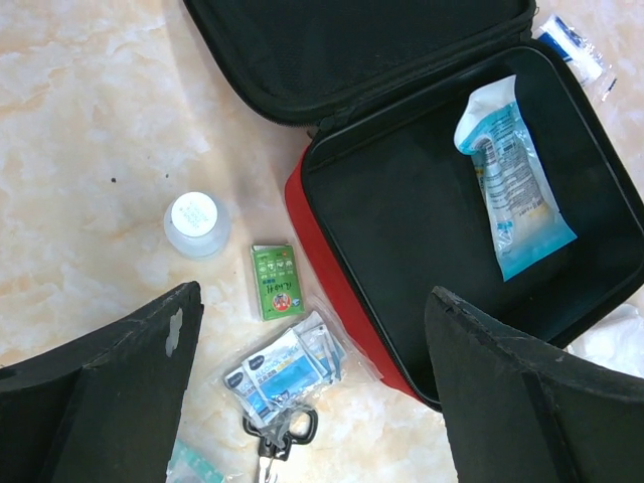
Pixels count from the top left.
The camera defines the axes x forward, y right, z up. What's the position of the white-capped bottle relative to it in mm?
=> (273, -71, 13)
